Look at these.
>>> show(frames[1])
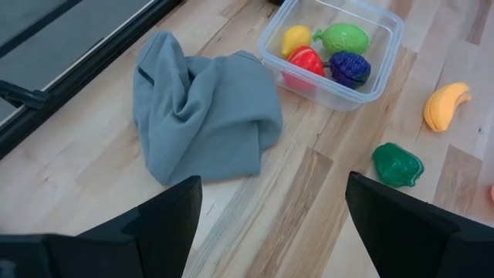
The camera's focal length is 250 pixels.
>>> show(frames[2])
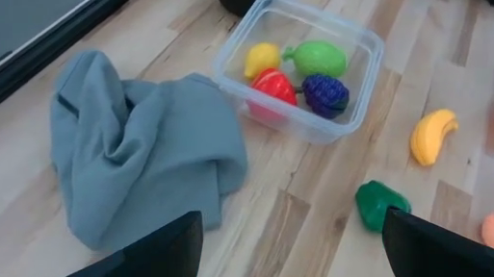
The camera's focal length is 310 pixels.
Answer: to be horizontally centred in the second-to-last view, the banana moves left.
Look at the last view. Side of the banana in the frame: right.
